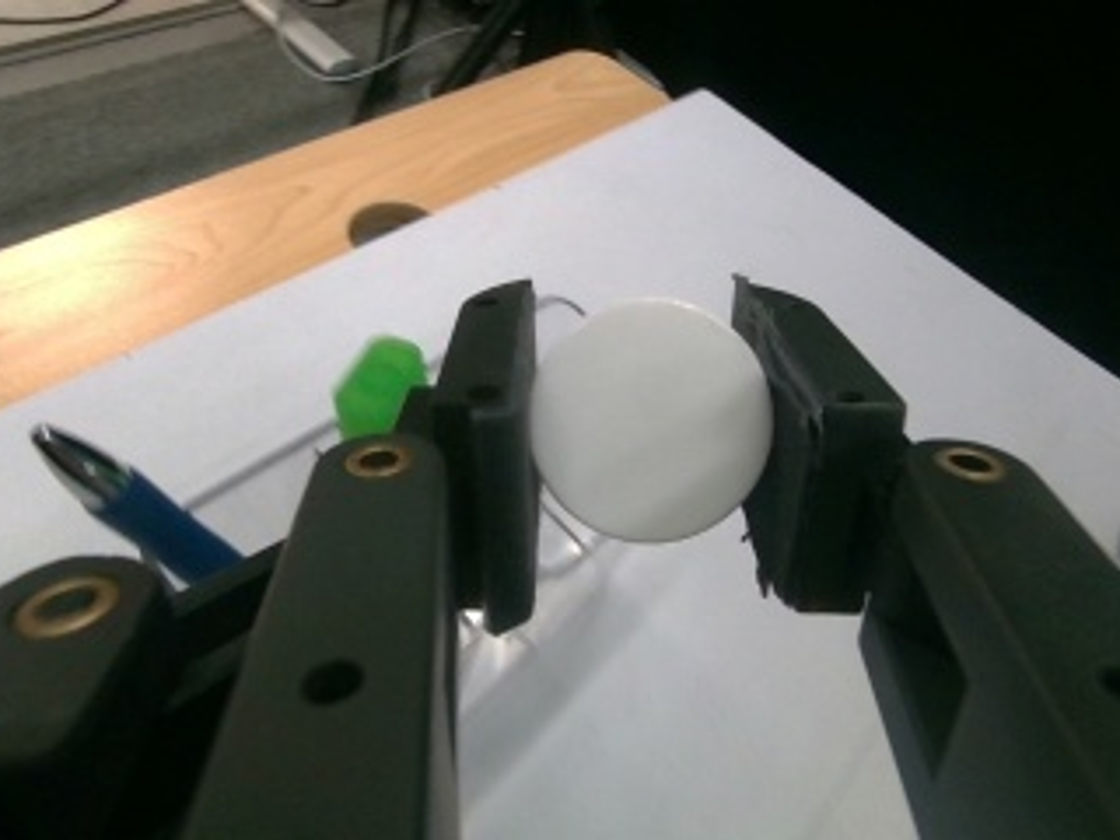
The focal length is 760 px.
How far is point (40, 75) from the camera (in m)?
1.328
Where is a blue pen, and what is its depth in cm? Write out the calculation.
Pixel: (131, 502)
Edges: (111, 526), (145, 481)
Size in the image = √((145 - 111)² + (526 - 481)²) = 56 px
True size ≈ 1.0 cm
Distance = focal length × true size / size in the image = 760 × 1.0 / 56 = 13.6 cm
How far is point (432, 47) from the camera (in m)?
1.647
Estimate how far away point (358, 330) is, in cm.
33.0
